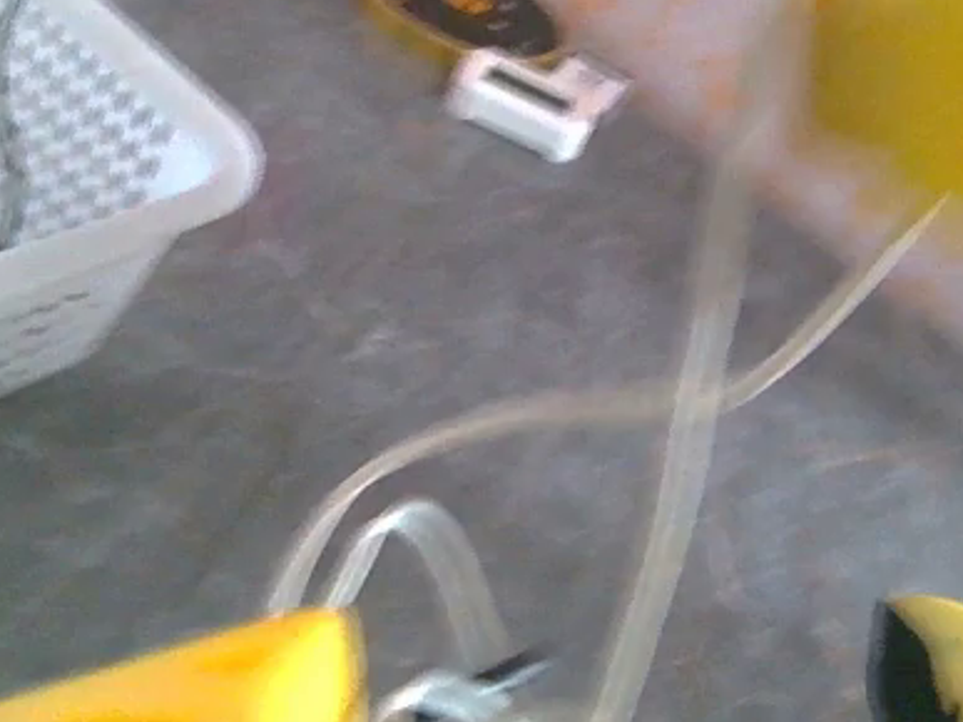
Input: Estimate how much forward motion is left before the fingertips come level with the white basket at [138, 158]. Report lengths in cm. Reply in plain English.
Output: It's 25.9 cm.
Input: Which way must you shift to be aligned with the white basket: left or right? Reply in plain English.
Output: Looks like left.
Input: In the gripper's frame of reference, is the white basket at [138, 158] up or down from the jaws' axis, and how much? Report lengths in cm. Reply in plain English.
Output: It's 3.6 cm down.
